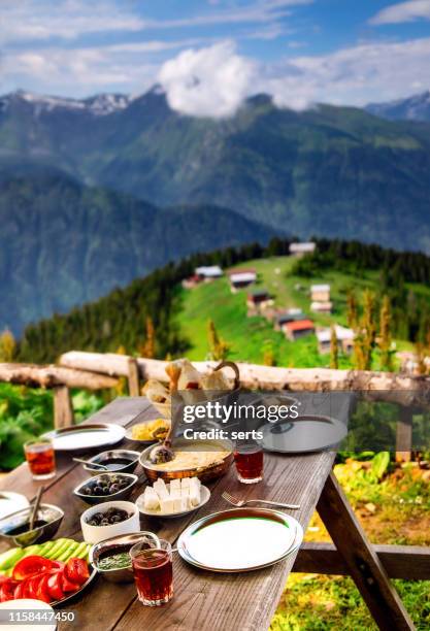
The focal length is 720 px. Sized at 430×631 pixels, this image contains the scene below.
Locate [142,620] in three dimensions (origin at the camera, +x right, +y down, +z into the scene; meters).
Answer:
(-0.13, 0.56, 1.33)

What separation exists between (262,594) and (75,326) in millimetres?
44089

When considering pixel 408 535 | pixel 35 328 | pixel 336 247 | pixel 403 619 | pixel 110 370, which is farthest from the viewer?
pixel 35 328

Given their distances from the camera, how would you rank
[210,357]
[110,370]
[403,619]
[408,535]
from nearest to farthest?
1. [403,619]
2. [408,535]
3. [110,370]
4. [210,357]

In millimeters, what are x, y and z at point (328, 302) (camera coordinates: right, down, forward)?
(6009, -683, 38281)

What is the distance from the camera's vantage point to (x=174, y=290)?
48531 mm

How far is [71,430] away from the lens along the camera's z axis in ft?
8.49

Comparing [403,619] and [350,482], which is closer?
[403,619]

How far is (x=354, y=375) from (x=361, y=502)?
73 cm

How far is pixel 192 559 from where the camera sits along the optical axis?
152 cm

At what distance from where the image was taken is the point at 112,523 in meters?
1.65

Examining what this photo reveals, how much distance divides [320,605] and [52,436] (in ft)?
4.46

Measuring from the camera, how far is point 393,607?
7.70ft

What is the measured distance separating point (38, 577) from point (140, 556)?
0.22m

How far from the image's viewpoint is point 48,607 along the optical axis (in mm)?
1311

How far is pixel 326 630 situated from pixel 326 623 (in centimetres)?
4

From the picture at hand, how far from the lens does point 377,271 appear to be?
120ft

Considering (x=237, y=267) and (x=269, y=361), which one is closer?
(x=269, y=361)

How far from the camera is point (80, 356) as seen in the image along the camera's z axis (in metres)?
4.41

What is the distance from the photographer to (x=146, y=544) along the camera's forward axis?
1449 millimetres

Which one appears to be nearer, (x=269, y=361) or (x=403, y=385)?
(x=403, y=385)

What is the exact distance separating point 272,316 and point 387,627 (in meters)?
42.8

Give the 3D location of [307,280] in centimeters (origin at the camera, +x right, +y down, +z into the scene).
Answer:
(528, -197, 4112)
